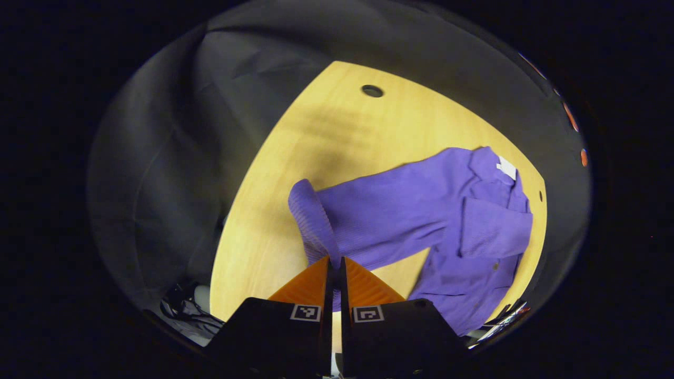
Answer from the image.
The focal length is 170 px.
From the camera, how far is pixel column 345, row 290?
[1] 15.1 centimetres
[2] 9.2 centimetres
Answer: 2
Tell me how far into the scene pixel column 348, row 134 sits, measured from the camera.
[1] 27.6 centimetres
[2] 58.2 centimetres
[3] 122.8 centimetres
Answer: 1
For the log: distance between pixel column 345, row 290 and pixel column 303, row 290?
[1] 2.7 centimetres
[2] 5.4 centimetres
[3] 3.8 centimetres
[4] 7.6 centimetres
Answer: 1
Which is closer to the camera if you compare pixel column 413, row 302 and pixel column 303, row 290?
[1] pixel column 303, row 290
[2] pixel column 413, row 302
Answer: 2
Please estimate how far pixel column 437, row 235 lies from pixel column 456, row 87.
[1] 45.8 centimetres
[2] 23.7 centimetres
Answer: 1
